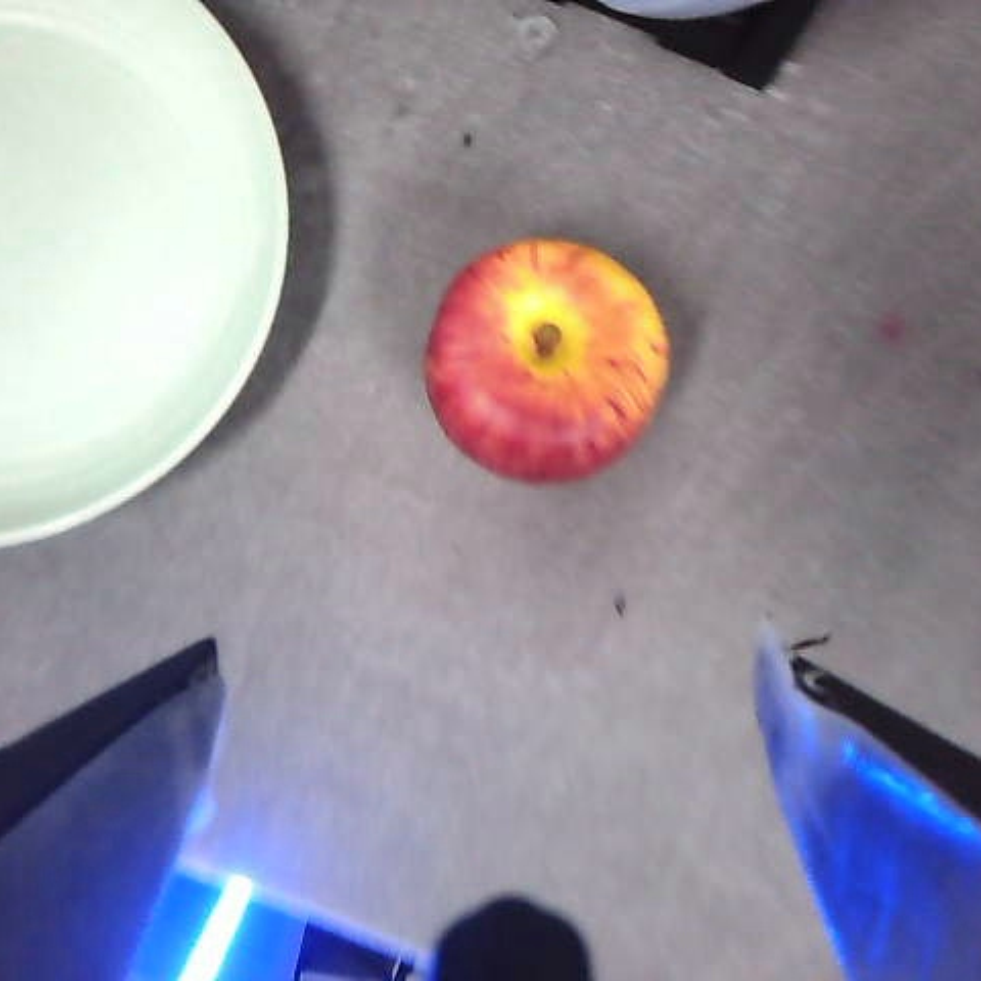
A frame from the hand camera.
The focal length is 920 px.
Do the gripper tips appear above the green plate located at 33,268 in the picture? No.
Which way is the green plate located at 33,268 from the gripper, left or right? Left.
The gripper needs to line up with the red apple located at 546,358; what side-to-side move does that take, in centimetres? Right: 1.4 centimetres.
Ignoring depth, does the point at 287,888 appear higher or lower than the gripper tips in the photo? Lower.
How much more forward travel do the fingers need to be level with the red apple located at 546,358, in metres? 0.134 metres.
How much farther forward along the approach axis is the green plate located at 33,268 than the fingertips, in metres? 0.194 metres.
